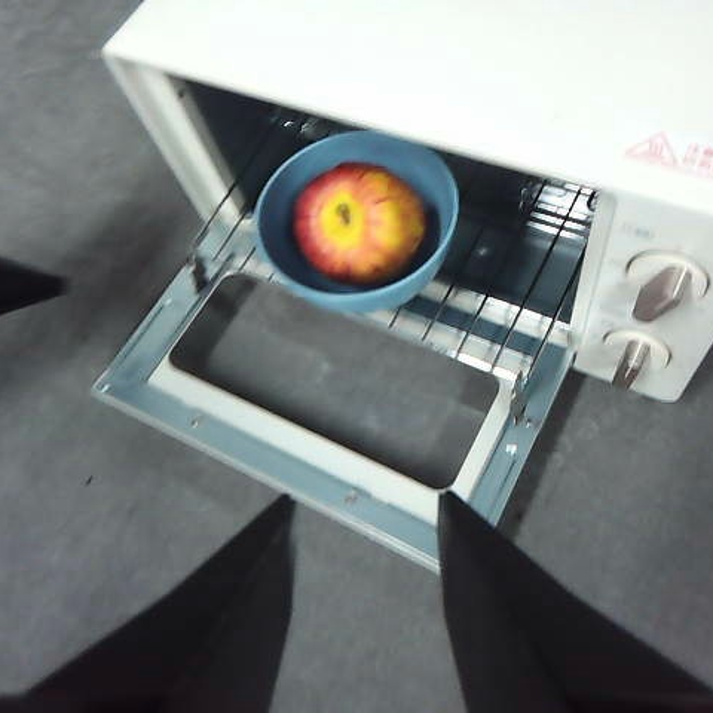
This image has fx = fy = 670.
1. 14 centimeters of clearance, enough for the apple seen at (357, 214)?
yes
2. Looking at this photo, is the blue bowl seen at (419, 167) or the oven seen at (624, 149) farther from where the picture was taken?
the blue bowl
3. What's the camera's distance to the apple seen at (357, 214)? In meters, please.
0.366 meters
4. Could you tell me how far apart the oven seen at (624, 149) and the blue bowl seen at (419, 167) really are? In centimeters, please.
12.0 centimeters
